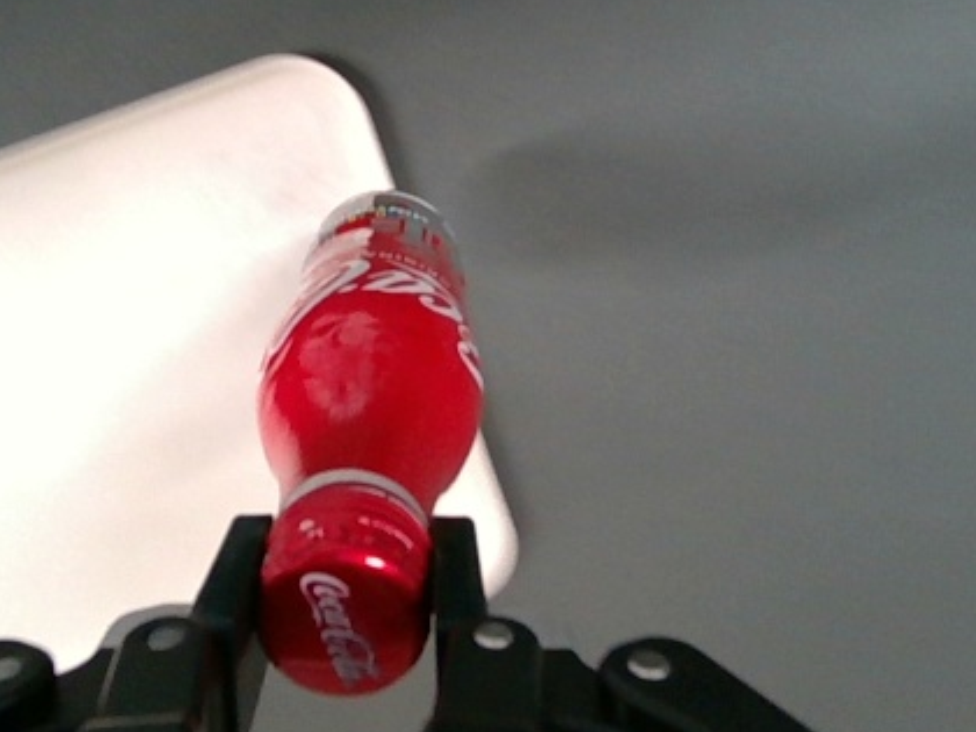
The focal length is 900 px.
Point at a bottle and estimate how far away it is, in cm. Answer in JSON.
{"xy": [372, 377], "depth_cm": 17.6}
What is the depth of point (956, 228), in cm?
37.7
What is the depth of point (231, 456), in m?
0.422
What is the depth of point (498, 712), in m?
0.090
